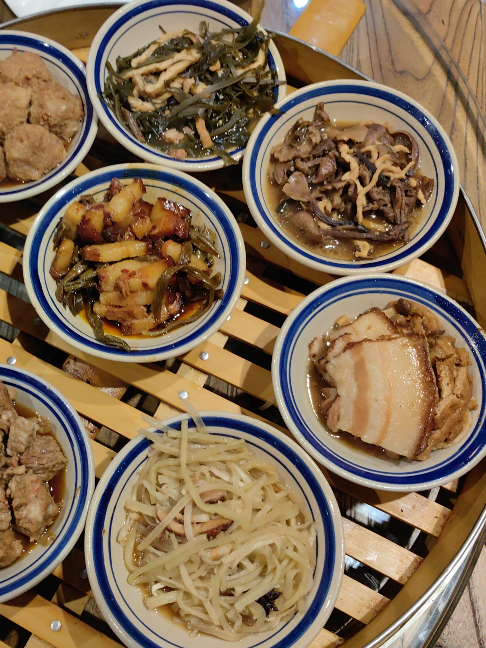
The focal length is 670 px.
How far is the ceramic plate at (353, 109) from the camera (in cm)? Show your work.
Endpoints: (242, 177), (459, 177)
Real span ~ 16.8 cm
Span in pixels = 459 - 242 = 217 px
Depth = focal length * real span / span in pixels = 670 * 16.8 / 217 = 51.9 cm
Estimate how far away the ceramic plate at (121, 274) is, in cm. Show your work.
Endpoints: (23, 261), (245, 263)
Real span ~ 16.7 cm
Span in pixels = sqrt((245 - 23)**2 + (263 - 261)**2) = 222 px
Depth = focal length * real span / span in pixels = 670 * 16.7 / 222 = 50.4 cm
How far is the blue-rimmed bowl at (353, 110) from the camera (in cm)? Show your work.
Endpoints: (241, 176), (459, 176)
Real span ~ 16.9 cm
Span in pixels = 459 - 241 = 218 px
Depth = focal length * real span / span in pixels = 670 * 16.9 / 218 = 51.9 cm
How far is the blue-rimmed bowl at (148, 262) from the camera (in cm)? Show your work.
Endpoints: (23, 262), (244, 262)
Real span ~ 16.7 cm
Span in pixels = 244 - 23 = 221 px
Depth = focal length * real span / span in pixels = 670 * 16.7 / 221 = 50.6 cm
